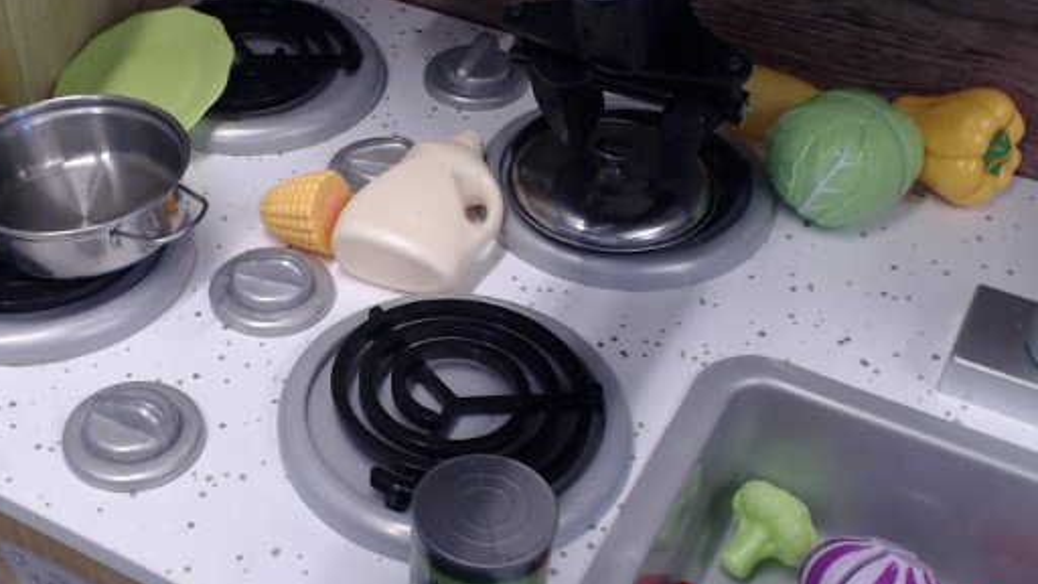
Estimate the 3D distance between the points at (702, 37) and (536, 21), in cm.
6.8
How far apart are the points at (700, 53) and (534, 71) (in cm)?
7.0
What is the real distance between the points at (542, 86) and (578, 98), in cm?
2.4
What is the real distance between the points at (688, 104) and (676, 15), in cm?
3.6
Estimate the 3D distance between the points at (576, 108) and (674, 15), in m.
0.064
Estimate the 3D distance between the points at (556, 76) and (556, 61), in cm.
0.6
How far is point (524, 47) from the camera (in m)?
0.520
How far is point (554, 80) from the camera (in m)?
0.508
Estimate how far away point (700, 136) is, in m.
0.492
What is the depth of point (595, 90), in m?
0.544
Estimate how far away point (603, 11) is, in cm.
46.1
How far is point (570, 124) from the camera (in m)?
0.534
